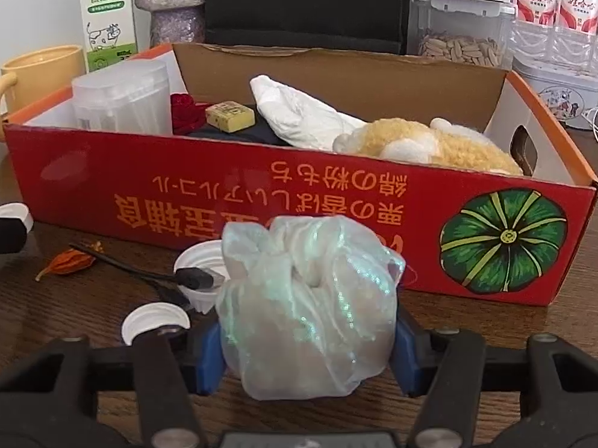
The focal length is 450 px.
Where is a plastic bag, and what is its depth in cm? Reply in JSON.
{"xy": [306, 305], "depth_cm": 10.9}
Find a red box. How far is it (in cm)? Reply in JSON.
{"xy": [474, 235], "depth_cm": 19.1}
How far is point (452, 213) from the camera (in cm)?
18.8
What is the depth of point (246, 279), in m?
0.112
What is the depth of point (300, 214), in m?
0.205
